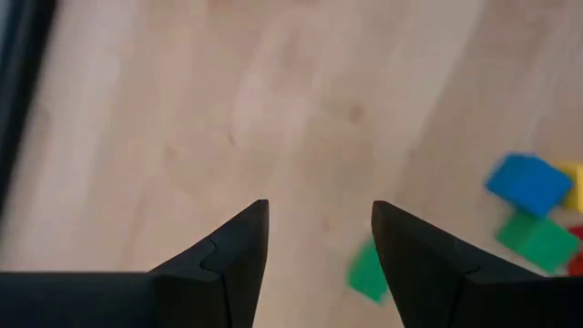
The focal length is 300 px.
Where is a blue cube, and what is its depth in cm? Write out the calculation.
Location: (526, 182)
Edges: (516, 206), (543, 160)
Size in the image = sqrt((543 - 516)^2 + (206 - 160)^2) = 53 px
Actual size ≈ 3.3 cm
Depth = focal length * actual size / size in the image = 300 * 3.3 / 53 = 18.7 cm
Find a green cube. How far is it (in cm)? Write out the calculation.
Location: (531, 235)
Edges: (527, 259), (551, 221)
Size in the image = sqrt((551 - 527)^2 + (259 - 221)^2) = 45 px
Actual size ≈ 2.9 cm
Depth = focal length * actual size / size in the image = 300 * 2.9 / 45 = 19.3 cm
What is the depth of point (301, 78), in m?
0.219
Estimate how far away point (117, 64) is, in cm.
23.0
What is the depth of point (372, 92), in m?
0.216
